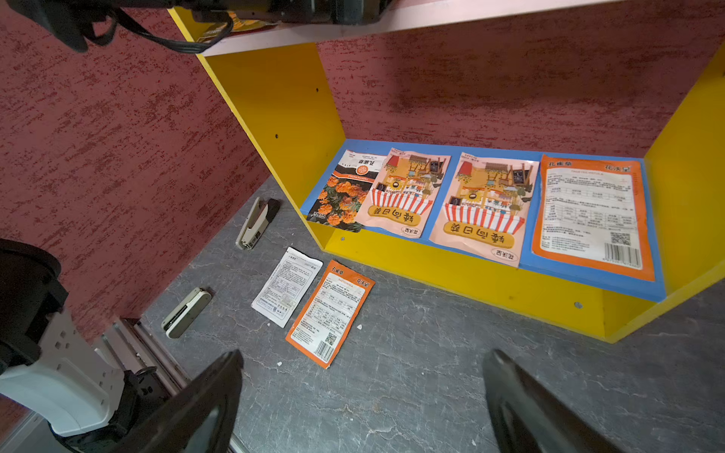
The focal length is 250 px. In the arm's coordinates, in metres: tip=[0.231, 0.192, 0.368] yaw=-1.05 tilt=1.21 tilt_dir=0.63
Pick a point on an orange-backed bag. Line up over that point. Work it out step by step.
Orange-backed bag: pixel (593, 214)
Where the gripper would land: (427, 438)
Offset right in the picture ≈ 0.250 m
Offset up in the picture ≈ 0.198 m
Picture right, in the arm's axes = (cos(yaw), sin(yaw)) = (cos(-1.05), sin(-1.05)) = (0.498, -0.867)
Picture up, in the arm's axes = (-sin(yaw), cos(yaw)) = (0.867, 0.498)
Move = offset right × picture right + offset up × picture up = 0.250 × (0.498, -0.867) + 0.198 × (0.867, 0.498) = (0.296, -0.118) m
New position = tip + move = (0.231, 0.192) + (0.296, -0.118) = (0.527, 0.074) m
Distance to move = √(0.296² + (-0.118)²) = 0.319 m
Lined up before the move (within 0.02 m)? 0.319 ≥ 0.02, so no
